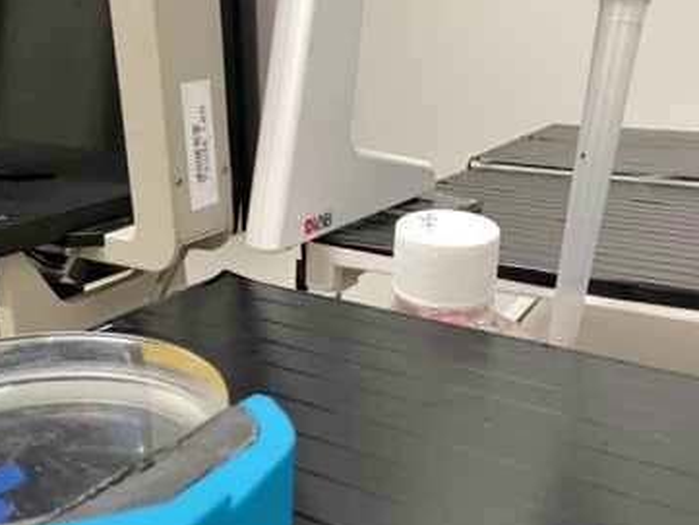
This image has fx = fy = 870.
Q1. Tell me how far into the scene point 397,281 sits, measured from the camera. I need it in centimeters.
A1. It's 32.5 centimeters away.

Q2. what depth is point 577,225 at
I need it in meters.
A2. Approximately 0.306 meters.

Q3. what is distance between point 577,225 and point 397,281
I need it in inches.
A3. Approximately 2.7 inches.

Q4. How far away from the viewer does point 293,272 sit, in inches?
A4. 16.3 inches from the camera.

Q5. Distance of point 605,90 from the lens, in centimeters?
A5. 29.6 centimeters from the camera.

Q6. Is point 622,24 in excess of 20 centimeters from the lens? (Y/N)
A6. Y

